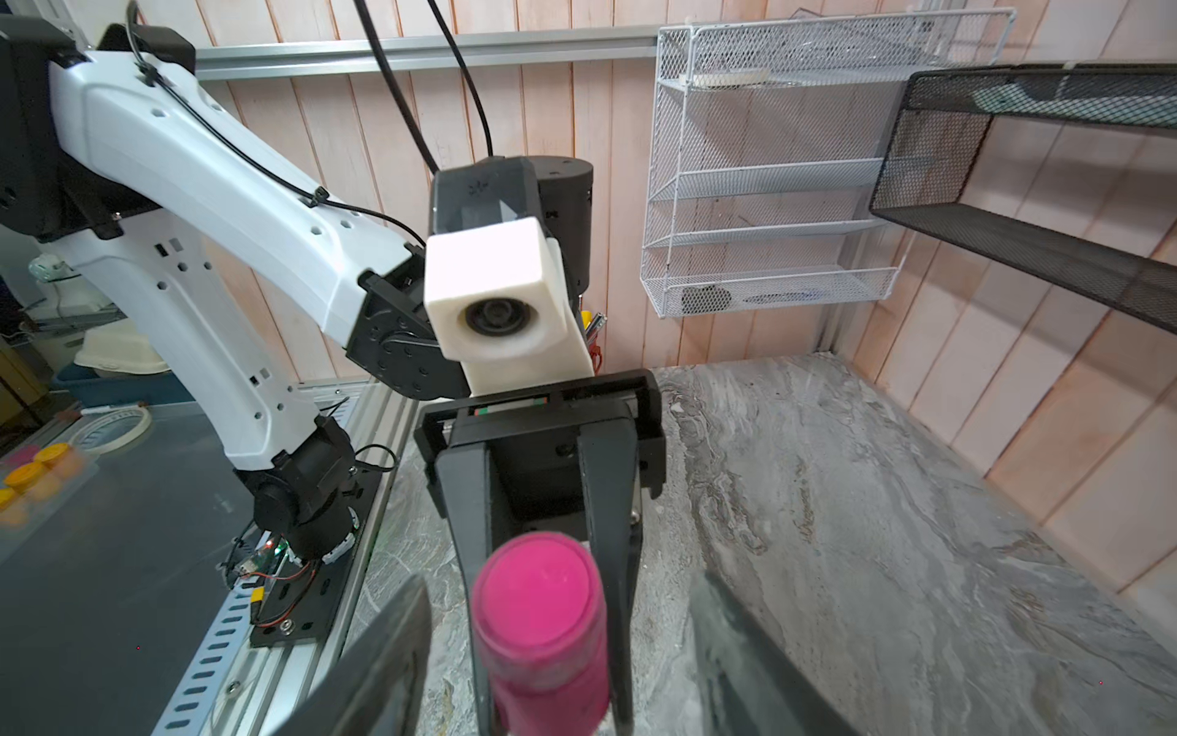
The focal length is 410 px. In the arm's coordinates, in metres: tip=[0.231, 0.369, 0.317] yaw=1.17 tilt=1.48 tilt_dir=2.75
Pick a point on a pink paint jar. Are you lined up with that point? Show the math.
Pink paint jar: pixel (537, 600)
Where the gripper would land if lowered straight down: (567, 597)
Offset right in the picture: about -0.006 m
Offset up in the picture: about -0.003 m
Picture right, in the arm's axes = (cos(yaw), sin(yaw)) = (cos(1.17), sin(1.17)) = (0.390, 0.921)
Picture up, in the arm's axes = (-sin(yaw), cos(yaw)) = (-0.921, 0.390)
Move = offset right * picture right + offset up * picture up = -0.006 * (0.390, 0.921) + (-0.003) * (-0.921, 0.390) = (0.000, -0.007) m
New position = tip + move = (0.231, 0.369) + (0.000, -0.007) = (0.231, 0.362) m
Length of the move = sqrt(0.000^2 + (-0.007)^2) = 0.007 m
Lined up (within 0.02 m)? 0.007 < 0.02, so yes
